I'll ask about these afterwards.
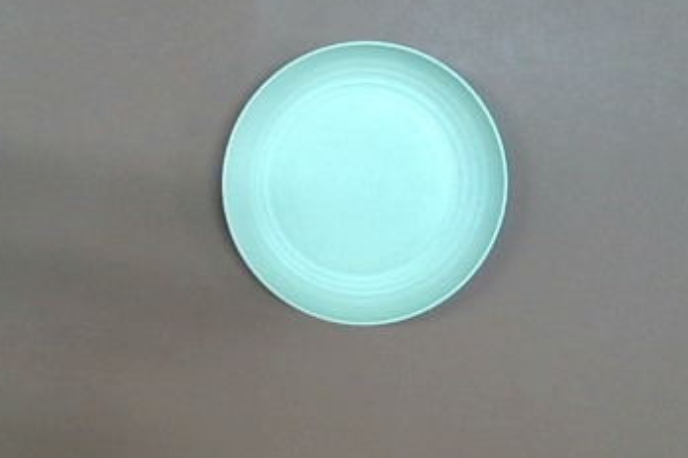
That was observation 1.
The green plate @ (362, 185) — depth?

61.6cm

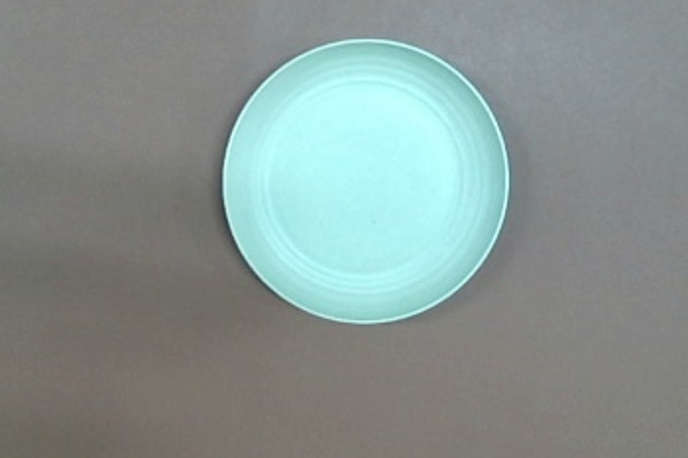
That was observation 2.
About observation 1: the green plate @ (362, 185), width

22.5cm

